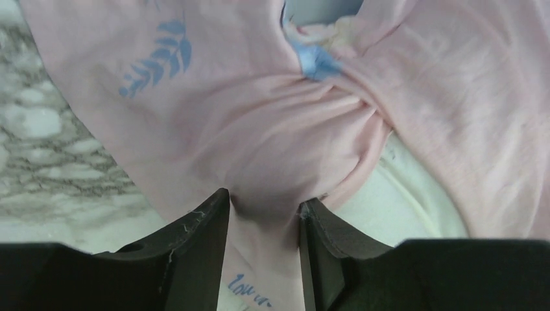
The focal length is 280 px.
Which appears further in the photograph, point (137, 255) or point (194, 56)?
point (194, 56)

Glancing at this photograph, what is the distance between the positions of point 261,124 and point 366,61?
82 mm

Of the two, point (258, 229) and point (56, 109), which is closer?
point (258, 229)

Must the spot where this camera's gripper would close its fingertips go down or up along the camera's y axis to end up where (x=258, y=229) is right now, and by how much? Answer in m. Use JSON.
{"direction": "down", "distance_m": 0.023}

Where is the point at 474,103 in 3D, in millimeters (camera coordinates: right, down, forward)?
(129, -36, 182)

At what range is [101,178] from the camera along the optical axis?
0.223m

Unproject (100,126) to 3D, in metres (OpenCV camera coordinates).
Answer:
(-0.127, -0.024, 0.200)

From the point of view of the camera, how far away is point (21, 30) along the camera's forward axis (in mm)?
171

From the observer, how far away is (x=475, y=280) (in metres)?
0.032

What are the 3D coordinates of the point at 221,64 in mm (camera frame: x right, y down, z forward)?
(-37, -61, 181)

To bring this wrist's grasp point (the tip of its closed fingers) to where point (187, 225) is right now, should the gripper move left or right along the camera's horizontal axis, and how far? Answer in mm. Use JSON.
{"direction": "left", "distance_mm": 23}

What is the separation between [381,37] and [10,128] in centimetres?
25.2

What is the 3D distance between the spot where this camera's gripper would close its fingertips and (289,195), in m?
0.016

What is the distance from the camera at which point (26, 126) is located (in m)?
0.187

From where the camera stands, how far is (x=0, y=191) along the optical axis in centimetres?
19.0

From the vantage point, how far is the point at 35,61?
17.9cm

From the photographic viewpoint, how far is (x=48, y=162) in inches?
7.87

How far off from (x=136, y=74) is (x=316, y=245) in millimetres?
174

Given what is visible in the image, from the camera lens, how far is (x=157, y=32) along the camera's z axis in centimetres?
18.5

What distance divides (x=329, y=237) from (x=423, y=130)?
133 mm

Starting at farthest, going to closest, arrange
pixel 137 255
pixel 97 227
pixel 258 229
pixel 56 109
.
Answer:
pixel 97 227, pixel 56 109, pixel 258 229, pixel 137 255

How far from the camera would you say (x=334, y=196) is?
0.523 feet

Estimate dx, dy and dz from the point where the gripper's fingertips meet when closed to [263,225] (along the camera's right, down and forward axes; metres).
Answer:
(-0.001, 0.020, 0.014)

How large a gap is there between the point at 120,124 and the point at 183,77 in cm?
6.0

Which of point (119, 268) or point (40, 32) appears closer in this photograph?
point (119, 268)

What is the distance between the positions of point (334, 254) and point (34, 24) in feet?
0.732

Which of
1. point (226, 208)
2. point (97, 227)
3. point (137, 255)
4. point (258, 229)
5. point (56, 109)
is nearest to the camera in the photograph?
point (137, 255)
